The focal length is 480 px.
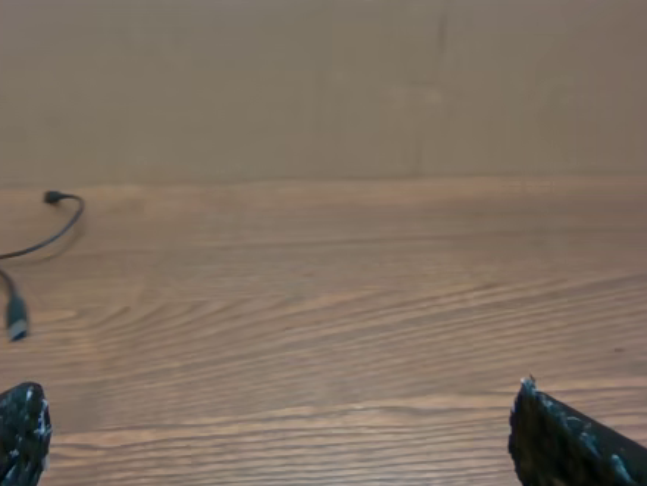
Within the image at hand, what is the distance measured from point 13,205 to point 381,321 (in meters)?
0.42

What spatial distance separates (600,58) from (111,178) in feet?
2.15

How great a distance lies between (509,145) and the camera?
686 millimetres

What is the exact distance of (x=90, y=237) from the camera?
464 millimetres

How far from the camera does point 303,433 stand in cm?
29.1

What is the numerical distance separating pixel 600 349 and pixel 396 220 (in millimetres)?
238

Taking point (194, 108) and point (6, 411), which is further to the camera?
point (194, 108)

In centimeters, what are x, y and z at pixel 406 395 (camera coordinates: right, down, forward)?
(5.5, 10.2, 32.6)

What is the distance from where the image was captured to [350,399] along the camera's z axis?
31.7 cm

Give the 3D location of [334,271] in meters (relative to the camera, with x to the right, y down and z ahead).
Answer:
(0.009, 0.027, 0.448)

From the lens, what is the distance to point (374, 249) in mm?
490

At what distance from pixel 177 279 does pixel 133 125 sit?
0.24 m

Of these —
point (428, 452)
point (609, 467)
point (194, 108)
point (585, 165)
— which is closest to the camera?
point (609, 467)

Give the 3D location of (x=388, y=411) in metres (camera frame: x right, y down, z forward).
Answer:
(0.042, 0.109, 0.312)

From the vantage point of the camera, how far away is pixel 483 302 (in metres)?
0.43

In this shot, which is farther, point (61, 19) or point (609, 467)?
point (61, 19)

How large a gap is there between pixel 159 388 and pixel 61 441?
2.54 inches

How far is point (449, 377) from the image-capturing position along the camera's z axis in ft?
1.13

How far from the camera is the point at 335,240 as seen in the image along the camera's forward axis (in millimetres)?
498

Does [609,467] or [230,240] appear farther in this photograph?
[230,240]

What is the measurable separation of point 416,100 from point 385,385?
41.2 cm

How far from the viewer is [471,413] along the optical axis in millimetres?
318

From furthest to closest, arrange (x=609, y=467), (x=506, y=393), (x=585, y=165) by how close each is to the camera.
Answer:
(x=585, y=165), (x=506, y=393), (x=609, y=467)
